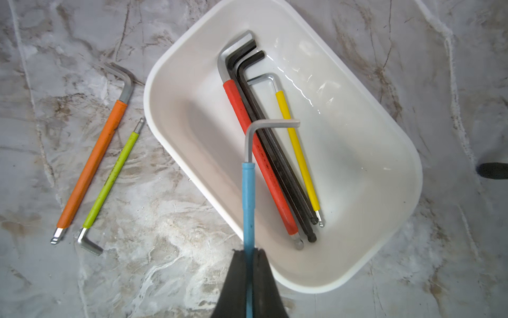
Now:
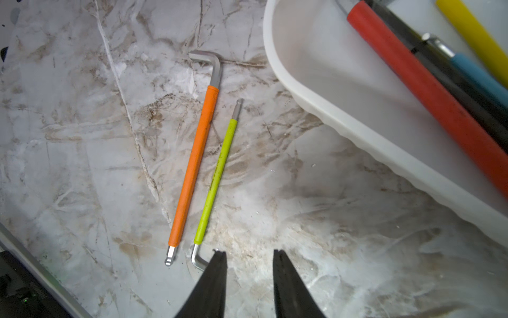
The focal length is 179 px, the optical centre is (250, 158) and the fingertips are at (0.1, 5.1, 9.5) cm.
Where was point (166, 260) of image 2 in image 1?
[52, 239]
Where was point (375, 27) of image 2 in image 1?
[235, 100]
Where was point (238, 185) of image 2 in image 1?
[131, 184]
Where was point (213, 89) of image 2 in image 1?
[120, 103]
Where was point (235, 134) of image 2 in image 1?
[135, 144]
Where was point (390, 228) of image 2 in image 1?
[228, 228]
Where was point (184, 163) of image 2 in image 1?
[85, 159]
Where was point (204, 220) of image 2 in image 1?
[95, 209]
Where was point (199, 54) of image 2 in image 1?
[113, 69]
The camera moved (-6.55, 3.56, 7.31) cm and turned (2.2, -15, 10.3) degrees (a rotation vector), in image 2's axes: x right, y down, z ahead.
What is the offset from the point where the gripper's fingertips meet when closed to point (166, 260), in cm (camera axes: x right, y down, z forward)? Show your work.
Same point in image 1: (52, 239)
Lens distortion: small
With the camera's turn undone = (52, 239) rotated by (-2.2, 15, -10.3) degrees = (145, 255)
Shift in x = 145 - 166 = -21 px
Pixels from centre = 145 - 250 = -105 px
Depth = (focal length × move right - pixels from centre × move ahead) / shift = (179 × (-6.55) - (-105) × 7.31) / (-21) = (-1172.45 - (-767.55)) / (-21) = -404.9 / (-21) = 19.3 cm
Right of the camera ≈ -9.1 cm
Down from the camera ≈ 10.3 cm
Offset = (right, down, depth) - fingertips = (-9.1, 10.3, 19.3) - (0.1, 5.1, 9.5) = (-9.2, 5.2, 9.8) cm
Would closing now pinch that exact spot? no
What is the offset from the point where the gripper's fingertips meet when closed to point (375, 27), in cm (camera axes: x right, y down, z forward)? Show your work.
Same point in image 1: (235, 100)
Lens distortion: small
With the camera's turn undone = (235, 100) rotated by (-2.2, 15, -10.3) degrees = (272, 107)
Shift in x = 272 - 375 = -103 px
Pixels from centre = 272 - 250 = 22 px
Depth = (focal length × move right - pixels from centre × move ahead) / shift = (179 × (-6.55) - 22 × 7.31) / (-103) = (-1172.45 - 160.82) / (-103) = -1333.27 / (-103) = 12.9 cm
Right of the camera ≈ 9.1 cm
Down from the camera ≈ -8.8 cm
Offset = (right, down, depth) - fingertips = (9.1, -8.8, 12.9) - (0.1, 5.1, 9.5) = (9.0, -13.9, 3.4) cm
Would closing now pinch that exact spot? no
